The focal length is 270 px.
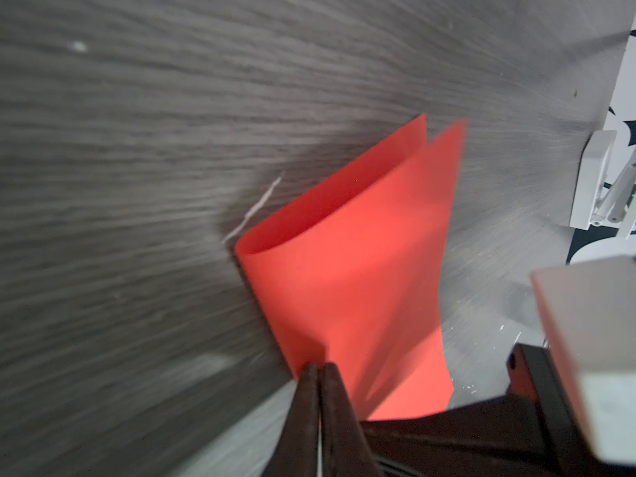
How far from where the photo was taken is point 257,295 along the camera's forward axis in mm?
80

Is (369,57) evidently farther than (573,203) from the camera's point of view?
No

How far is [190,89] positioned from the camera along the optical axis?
0.185 feet

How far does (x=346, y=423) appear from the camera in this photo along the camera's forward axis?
68 millimetres

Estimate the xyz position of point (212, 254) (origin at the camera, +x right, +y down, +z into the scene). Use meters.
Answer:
(-0.027, 0.004, 0.069)

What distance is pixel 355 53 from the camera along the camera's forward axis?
0.08 meters

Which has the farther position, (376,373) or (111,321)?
(376,373)

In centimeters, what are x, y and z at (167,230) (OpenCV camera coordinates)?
(-3.5, -0.2, 6.1)

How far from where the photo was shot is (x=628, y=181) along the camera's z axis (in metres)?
0.38

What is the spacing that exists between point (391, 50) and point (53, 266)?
0.354ft

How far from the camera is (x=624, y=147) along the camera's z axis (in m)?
0.50

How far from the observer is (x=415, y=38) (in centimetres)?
9.7

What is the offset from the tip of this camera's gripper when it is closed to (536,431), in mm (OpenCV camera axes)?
(81, 18, 4)

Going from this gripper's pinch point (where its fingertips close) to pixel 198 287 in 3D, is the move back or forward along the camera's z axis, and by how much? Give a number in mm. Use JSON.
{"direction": "back", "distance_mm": 26}

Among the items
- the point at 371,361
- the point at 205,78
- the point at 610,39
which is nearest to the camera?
the point at 205,78

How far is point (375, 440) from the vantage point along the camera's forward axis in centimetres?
11.7

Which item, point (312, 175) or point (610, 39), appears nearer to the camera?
point (312, 175)

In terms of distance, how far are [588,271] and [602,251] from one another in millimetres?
717

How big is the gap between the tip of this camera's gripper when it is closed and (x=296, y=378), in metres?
0.007

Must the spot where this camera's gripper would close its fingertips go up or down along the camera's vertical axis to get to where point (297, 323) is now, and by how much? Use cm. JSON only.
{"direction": "up", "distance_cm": 2.1}

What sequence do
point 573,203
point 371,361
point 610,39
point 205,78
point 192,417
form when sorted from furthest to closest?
point 573,203 → point 610,39 → point 371,361 → point 192,417 → point 205,78

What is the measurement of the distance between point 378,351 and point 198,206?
106mm

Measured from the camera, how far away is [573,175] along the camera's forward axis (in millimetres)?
387

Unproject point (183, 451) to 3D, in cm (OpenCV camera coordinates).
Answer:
(-3.9, 5.7, 7.9)

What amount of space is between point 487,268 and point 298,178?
0.20 meters

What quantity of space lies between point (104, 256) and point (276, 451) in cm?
5.4

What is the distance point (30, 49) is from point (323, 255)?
3.01 inches
